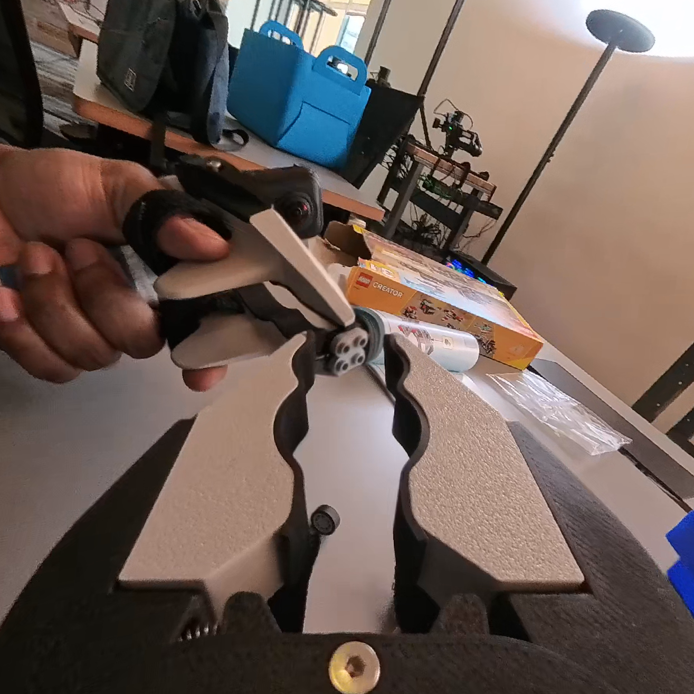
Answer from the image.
Is the surface at [570, 591] less than 0.15m from the camera? Answer yes or no. Yes.
Is the surface at [529, 262] less than 4m from the camera? Answer yes or no. Yes.
Is the surface at [368, 453] less than 0.13m from the camera? Answer yes or no. No.
Is the surface at [112, 148] less than 2.6m from the camera? Answer yes or no. Yes.
Is the surface at [312, 660] less than 0.1m from the camera? Answer yes or no. Yes.
Is the surface at [151, 34] less than 0.4m from the camera? Answer yes or no. No.
I'd like the distance from the camera to the surface at [125, 424]. Use m. 0.227m.
